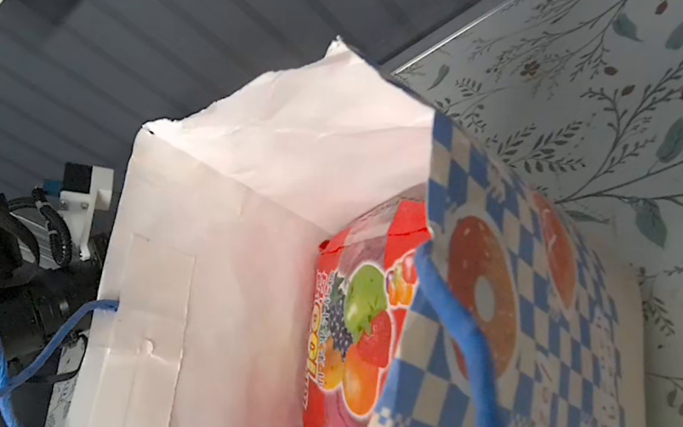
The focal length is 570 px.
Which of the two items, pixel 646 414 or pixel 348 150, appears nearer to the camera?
pixel 348 150

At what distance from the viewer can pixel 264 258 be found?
369 millimetres

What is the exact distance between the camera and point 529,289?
0.251 m

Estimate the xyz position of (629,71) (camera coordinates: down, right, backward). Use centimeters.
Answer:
(-9.7, 20.6, -46.5)

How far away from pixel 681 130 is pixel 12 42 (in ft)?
2.160

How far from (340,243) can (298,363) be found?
7.9 cm

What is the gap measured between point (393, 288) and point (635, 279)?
0.154 meters

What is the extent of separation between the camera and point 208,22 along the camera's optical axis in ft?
2.048

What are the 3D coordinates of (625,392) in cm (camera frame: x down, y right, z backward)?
(8.8, 14.3, -32.1)

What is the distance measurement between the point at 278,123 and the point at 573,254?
158 mm

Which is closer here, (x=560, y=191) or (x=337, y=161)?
(x=337, y=161)

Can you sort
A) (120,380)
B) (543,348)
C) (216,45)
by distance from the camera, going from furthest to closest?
(216,45) > (120,380) > (543,348)

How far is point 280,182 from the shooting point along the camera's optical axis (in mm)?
358

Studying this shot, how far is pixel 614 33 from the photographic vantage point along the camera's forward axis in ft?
1.596

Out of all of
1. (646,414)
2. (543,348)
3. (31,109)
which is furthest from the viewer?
(31,109)

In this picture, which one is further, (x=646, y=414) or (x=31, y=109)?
(x=31, y=109)

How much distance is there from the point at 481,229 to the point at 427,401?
67 mm

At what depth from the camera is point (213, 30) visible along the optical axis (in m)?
0.633

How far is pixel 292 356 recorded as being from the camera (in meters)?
0.373

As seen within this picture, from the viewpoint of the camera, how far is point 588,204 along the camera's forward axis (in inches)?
17.38

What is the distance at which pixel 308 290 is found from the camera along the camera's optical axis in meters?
0.387

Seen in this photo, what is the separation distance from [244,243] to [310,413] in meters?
0.110

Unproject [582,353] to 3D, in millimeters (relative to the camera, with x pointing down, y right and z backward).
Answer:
(61, 107, -283)
